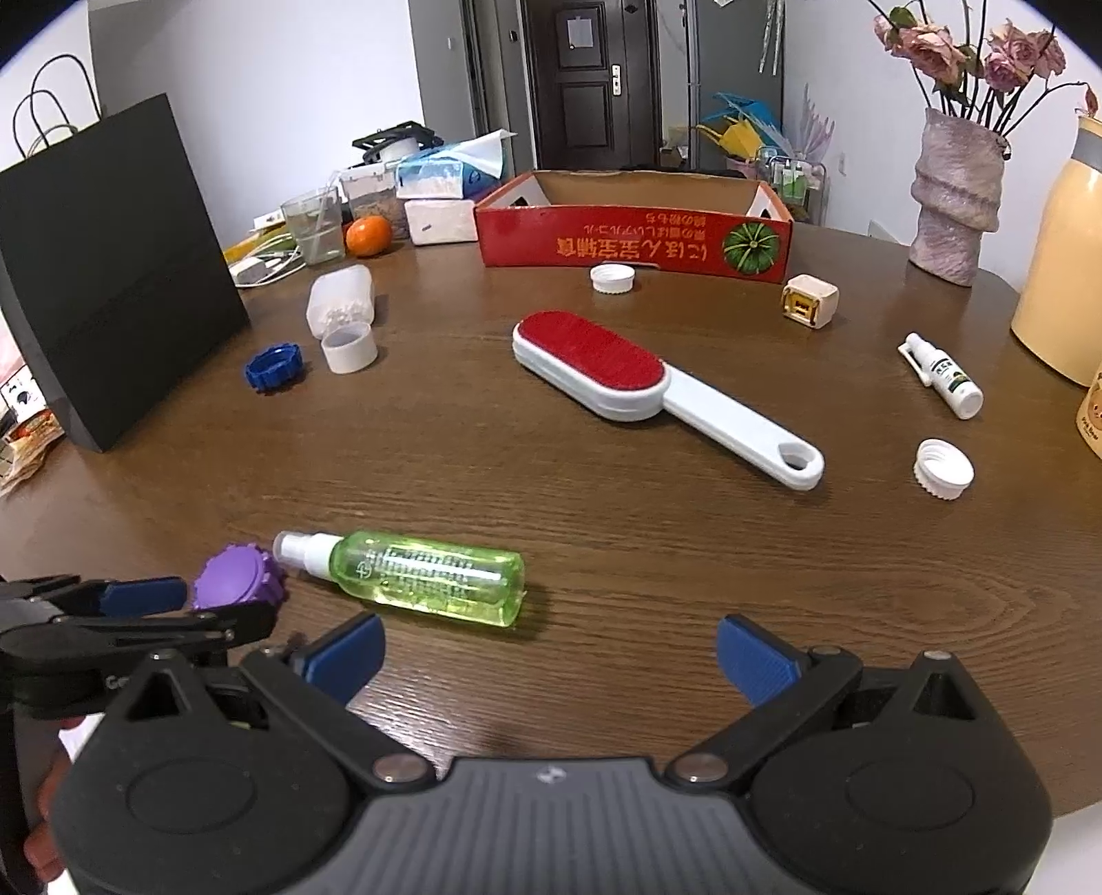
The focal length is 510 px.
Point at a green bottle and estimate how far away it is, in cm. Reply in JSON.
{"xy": [414, 573], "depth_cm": 21.0}
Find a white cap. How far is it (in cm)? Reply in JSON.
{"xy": [293, 548], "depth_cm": 23.2}
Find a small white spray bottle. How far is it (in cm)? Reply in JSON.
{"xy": [935, 367], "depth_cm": 31.3}
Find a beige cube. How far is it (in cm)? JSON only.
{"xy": [809, 299], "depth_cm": 37.8}
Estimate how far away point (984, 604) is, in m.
0.197
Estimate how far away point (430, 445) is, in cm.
31.6
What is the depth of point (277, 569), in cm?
24.6
